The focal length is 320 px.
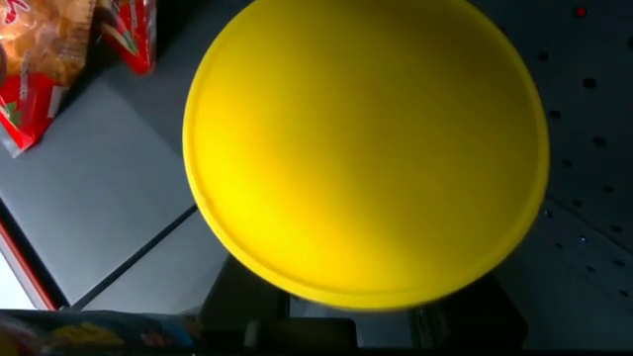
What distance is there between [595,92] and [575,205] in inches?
3.36

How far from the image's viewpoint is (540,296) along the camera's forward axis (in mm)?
247

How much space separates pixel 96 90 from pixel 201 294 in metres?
0.24

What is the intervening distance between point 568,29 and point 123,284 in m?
0.33

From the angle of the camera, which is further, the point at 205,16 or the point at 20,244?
the point at 205,16

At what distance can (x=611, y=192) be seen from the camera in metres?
0.20

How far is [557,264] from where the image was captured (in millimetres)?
254

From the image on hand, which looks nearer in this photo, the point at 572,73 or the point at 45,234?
the point at 572,73

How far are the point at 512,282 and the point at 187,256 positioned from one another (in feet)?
0.84

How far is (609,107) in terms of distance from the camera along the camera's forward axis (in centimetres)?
17.3

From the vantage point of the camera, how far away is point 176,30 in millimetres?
366

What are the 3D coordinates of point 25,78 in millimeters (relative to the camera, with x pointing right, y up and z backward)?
(-251, 89, -282)

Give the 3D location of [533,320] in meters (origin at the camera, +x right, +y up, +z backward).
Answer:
(0.161, -0.103, -0.240)

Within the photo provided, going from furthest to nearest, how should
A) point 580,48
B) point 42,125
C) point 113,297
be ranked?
1. point 42,125
2. point 113,297
3. point 580,48

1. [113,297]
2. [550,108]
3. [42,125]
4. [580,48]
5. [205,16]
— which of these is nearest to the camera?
[580,48]

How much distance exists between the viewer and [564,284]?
248 millimetres

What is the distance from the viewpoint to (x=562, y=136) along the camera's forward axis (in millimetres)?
200

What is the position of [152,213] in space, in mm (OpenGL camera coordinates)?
(-138, -27, -276)

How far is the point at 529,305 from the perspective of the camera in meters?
0.24

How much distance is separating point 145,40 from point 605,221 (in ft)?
1.32

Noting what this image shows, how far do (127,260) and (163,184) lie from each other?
0.07 metres

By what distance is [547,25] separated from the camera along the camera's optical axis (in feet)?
0.55

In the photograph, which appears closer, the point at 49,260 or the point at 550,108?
the point at 550,108
